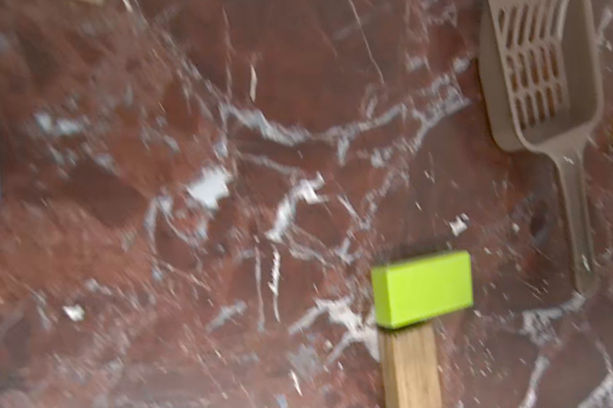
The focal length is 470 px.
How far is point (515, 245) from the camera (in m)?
0.316
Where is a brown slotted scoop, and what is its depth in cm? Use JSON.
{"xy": [536, 52], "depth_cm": 31.5}
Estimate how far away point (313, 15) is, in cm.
24.1
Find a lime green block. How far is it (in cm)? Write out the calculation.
Location: (424, 286)
Opposite edges: (416, 259), (429, 318)
Apparent size = sqrt((429 - 416)^2 + (318 - 259)^2) = 60 px
Actual size: about 3.2 cm
Distance from the camera = focal length * actual size / apparent size = 470 * 3.2 / 60 = 25.1 cm
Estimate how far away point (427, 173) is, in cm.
28.0
